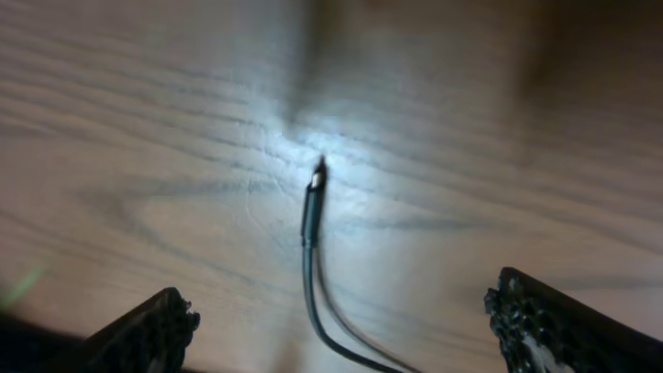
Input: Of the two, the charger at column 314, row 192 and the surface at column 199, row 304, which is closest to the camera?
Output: The charger at column 314, row 192
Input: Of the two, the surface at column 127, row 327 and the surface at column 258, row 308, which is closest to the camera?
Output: The surface at column 127, row 327
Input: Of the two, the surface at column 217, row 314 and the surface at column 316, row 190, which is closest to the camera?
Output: The surface at column 316, row 190
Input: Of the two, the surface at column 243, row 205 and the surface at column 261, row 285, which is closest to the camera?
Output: The surface at column 243, row 205
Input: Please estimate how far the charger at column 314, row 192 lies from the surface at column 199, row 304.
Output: 12.1 cm
